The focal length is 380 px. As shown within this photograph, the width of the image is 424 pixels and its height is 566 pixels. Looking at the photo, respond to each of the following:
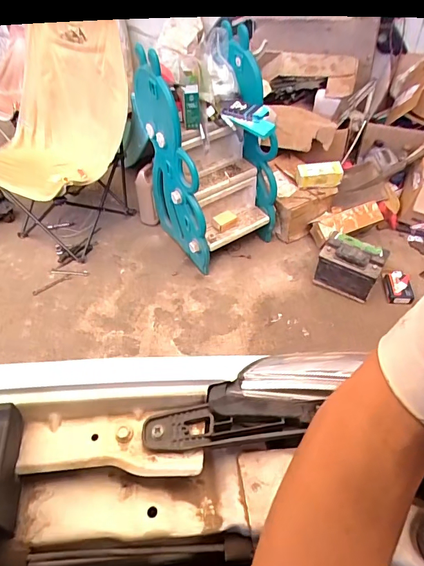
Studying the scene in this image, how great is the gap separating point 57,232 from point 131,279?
51.9 centimetres

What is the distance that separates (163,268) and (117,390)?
160.9 cm

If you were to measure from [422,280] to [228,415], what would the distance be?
1.673 meters

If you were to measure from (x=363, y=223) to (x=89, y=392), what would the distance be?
1725 millimetres

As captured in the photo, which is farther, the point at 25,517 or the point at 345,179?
the point at 345,179

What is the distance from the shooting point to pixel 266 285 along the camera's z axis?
1.782 metres

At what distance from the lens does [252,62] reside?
1504mm

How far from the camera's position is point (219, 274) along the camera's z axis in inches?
71.56

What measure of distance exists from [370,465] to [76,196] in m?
2.175

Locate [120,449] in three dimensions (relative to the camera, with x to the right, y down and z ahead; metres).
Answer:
(-0.073, 0.134, 0.309)

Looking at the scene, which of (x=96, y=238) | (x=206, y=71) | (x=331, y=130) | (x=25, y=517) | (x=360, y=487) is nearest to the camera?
(x=360, y=487)

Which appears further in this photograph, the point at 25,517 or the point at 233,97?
the point at 233,97

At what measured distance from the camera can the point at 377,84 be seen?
1.868 m

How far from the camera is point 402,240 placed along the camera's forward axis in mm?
1844

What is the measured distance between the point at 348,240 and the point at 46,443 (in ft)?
4.968

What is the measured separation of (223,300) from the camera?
1.726 meters

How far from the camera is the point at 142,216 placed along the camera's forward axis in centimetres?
204.5

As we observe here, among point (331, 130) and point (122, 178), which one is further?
point (122, 178)

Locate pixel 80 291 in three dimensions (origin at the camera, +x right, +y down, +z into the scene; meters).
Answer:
(-0.618, 0.041, 1.801)

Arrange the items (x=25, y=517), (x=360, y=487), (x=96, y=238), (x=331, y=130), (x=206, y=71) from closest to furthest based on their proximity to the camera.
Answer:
(x=360, y=487) → (x=25, y=517) → (x=206, y=71) → (x=331, y=130) → (x=96, y=238)

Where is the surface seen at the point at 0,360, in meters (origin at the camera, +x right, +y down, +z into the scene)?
(-0.930, 0.338, 1.688)

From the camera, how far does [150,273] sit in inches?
74.15

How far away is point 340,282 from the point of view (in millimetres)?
1644
